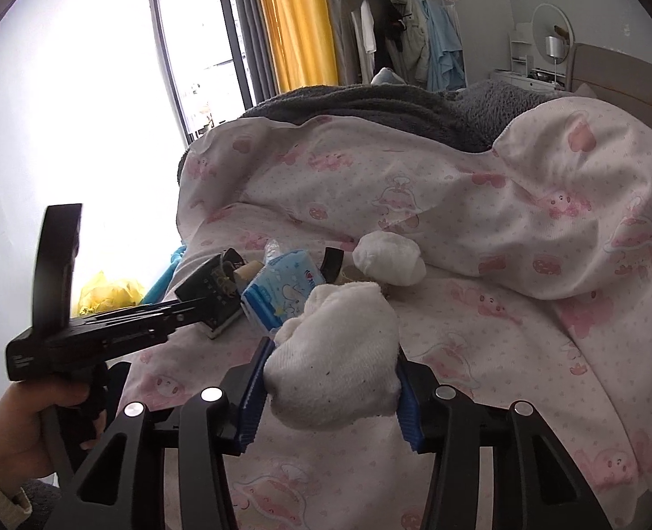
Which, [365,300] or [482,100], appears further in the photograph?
[482,100]

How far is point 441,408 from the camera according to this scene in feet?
0.22

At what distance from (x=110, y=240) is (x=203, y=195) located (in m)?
1.14

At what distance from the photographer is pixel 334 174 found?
317 mm

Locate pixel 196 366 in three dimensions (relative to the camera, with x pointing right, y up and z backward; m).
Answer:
(-0.109, -0.084, -0.201)

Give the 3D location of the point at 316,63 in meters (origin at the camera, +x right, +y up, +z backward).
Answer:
(-0.068, 1.412, -1.546)

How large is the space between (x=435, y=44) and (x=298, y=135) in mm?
1774

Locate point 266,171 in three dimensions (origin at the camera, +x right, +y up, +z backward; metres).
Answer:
(-0.089, 0.140, -0.392)

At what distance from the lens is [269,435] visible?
0.496 ft

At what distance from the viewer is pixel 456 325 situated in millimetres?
200

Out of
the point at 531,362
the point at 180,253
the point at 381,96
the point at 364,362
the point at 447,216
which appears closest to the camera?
the point at 364,362

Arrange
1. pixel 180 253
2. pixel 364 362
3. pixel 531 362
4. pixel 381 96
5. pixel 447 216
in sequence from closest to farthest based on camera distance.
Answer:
pixel 364 362 < pixel 531 362 < pixel 447 216 < pixel 381 96 < pixel 180 253

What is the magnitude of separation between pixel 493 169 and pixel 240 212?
0.38 metres

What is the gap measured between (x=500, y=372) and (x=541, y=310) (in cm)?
9.1

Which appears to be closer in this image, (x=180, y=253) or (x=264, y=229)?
(x=264, y=229)

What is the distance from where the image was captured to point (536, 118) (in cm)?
16.2

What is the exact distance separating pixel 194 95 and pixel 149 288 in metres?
2.03

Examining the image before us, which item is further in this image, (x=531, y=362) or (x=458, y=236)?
(x=458, y=236)

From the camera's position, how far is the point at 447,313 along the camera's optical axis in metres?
0.22

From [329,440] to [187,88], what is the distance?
277.1cm

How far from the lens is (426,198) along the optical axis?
0.832 ft

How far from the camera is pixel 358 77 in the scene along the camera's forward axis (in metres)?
1.52

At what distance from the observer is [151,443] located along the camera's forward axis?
5.5cm
